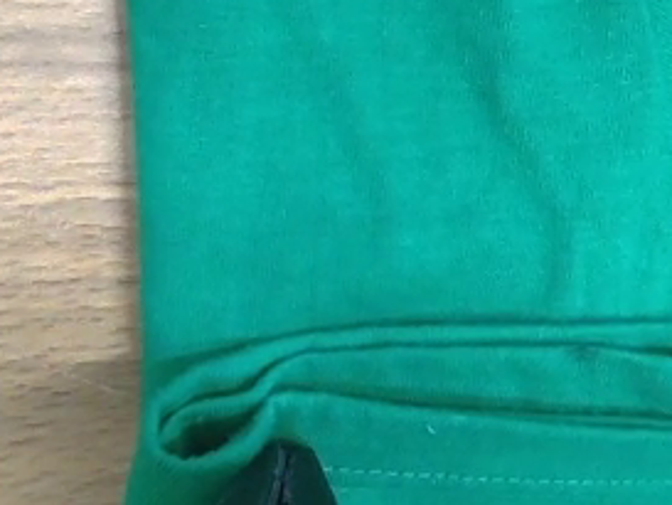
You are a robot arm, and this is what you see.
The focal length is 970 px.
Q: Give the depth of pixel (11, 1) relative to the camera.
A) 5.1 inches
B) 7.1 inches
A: A
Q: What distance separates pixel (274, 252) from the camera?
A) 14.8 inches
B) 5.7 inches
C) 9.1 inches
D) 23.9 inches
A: B
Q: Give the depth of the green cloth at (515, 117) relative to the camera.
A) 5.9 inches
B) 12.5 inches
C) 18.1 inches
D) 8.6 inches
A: A
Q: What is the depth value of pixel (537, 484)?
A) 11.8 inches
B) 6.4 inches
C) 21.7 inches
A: B
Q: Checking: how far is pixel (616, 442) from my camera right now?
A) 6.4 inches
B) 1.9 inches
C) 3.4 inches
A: A
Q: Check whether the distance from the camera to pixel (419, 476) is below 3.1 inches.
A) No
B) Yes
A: A
